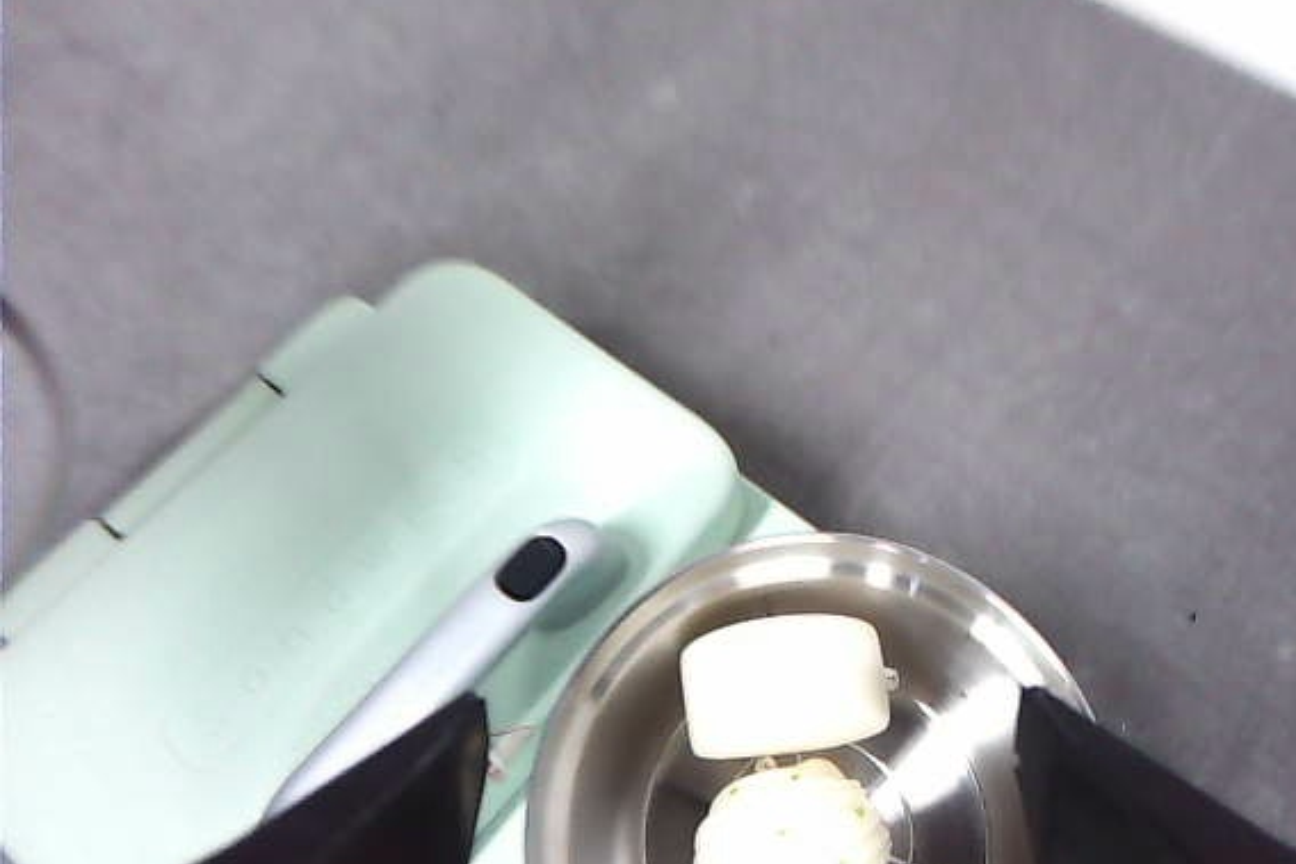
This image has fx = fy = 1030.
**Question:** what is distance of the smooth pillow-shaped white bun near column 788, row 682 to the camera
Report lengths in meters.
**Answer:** Roughly 0.298 m

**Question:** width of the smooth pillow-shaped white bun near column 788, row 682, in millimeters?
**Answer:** Roughly 40 mm

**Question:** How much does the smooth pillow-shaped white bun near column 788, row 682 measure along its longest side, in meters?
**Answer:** Roughly 0.064 m

